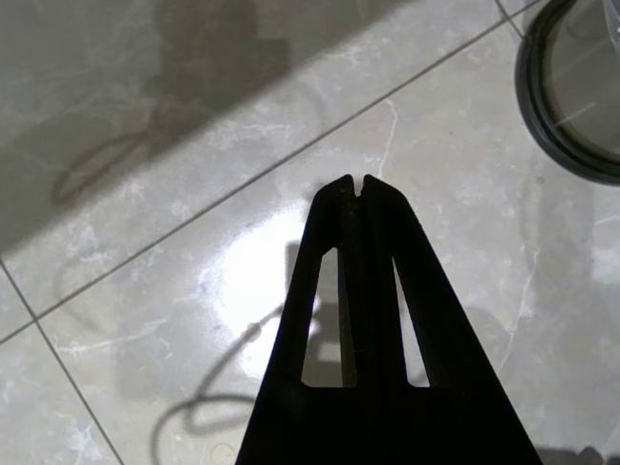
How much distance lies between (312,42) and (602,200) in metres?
0.362

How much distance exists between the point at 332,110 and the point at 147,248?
0.827 ft

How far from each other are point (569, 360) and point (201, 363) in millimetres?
393

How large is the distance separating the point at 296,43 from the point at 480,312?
357mm

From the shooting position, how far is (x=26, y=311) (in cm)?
65.6

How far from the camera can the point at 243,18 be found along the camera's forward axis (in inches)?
26.95

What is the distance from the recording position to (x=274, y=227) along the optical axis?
666mm

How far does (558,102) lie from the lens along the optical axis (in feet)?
2.106

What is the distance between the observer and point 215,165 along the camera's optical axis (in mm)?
671

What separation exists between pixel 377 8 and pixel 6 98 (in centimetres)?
42.4

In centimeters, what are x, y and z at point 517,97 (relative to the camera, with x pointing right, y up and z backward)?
(22.9, 14.9, -67.7)

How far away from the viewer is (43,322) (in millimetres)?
654

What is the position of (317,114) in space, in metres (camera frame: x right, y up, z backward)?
(0.009, 0.129, -0.676)

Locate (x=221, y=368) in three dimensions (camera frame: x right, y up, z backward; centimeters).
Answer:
(-9.3, -14.6, -65.1)

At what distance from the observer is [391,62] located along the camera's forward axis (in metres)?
0.681

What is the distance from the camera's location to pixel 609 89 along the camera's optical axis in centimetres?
53.4

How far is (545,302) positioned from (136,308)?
0.439 m

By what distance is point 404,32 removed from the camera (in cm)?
68.3
